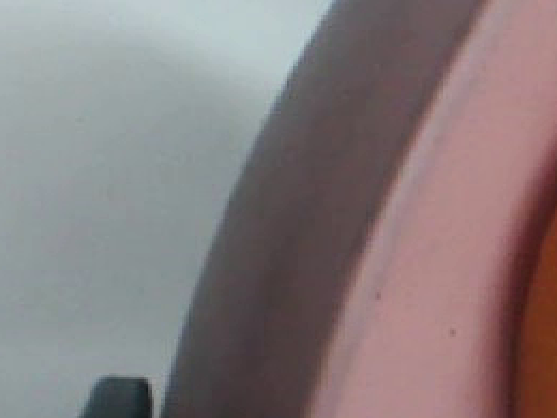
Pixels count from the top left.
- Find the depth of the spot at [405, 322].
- 5.5 inches
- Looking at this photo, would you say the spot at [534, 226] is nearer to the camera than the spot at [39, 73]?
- Yep
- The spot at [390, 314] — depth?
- 5.4 inches
